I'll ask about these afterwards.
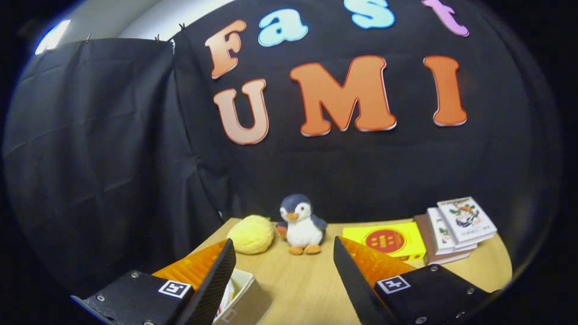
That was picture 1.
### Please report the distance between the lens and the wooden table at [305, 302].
364 mm

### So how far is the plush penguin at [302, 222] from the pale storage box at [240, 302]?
371 mm

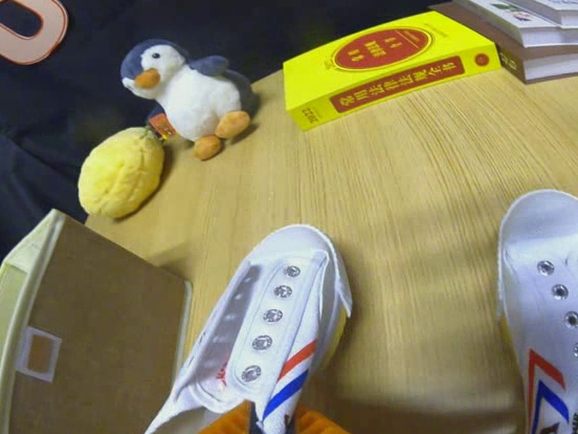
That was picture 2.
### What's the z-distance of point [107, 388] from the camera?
212 mm

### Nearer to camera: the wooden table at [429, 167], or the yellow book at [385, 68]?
The wooden table

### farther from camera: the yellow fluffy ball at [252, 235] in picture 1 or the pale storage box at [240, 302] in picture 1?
The yellow fluffy ball

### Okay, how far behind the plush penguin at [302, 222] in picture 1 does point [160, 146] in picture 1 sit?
349 mm

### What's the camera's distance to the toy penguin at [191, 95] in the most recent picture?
455 mm

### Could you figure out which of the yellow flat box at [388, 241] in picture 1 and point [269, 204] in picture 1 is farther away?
Point [269, 204] in picture 1

